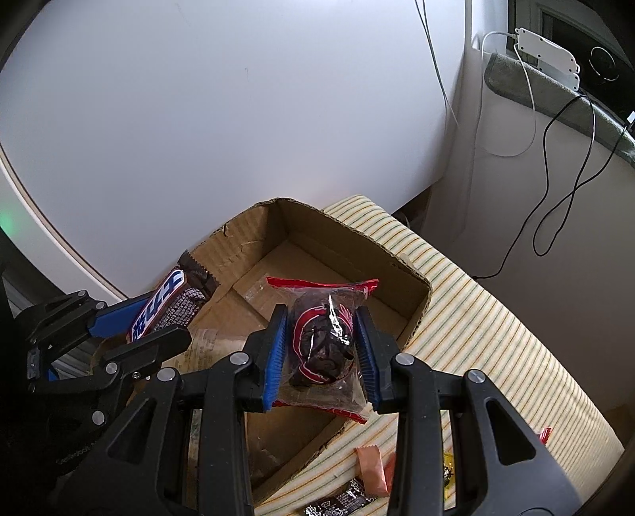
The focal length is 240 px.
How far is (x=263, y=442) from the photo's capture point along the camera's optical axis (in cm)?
14.1

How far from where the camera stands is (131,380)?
0.08 m

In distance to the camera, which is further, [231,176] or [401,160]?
[401,160]

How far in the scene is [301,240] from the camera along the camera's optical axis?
0.805 ft

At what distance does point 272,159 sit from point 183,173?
8.9 cm

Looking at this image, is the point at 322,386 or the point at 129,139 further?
the point at 129,139

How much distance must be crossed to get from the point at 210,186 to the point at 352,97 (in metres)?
0.18

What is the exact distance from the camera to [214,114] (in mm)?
163

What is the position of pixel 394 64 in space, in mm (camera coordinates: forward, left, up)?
(229, -96, 233)

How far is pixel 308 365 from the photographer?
0.299 feet

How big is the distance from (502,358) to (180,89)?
1.125 ft

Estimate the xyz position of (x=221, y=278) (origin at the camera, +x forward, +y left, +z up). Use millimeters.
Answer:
(219, 92, -26)

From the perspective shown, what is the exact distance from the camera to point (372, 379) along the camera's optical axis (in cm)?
7.0

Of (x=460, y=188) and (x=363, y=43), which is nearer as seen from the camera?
(x=363, y=43)

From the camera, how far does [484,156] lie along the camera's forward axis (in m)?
0.38

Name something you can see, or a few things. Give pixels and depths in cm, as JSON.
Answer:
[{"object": "striped cloth", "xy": [496, 349], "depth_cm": 16.2}]

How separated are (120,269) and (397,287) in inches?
9.89

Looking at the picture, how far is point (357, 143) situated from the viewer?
0.944 feet
